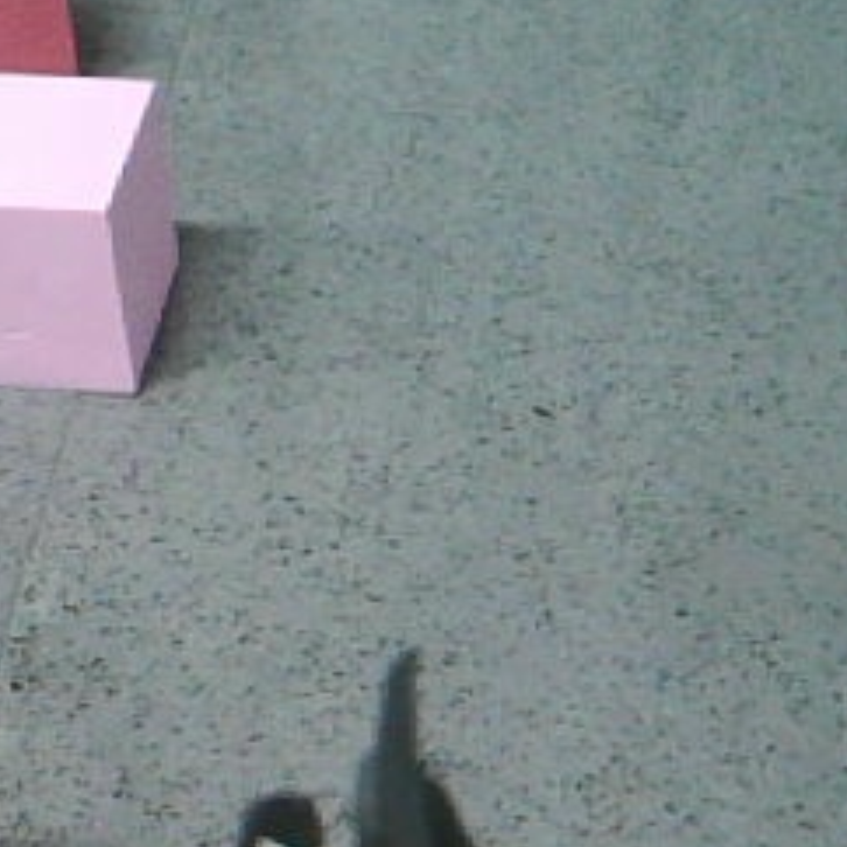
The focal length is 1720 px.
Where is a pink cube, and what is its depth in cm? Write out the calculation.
Position in the image: (19, 194)
Edge pixels: (13, 382), (25, 74)
Size in the image = sqrt((25 - 13)^2 + (382 - 74)^2) = 308 px
Physical size: about 8.2 cm
Depth = focal length * physical size / size in the image = 1720 * 8.2 / 308 = 45.8 cm
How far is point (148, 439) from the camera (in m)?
0.445
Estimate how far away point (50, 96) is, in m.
0.456
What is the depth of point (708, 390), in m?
0.453
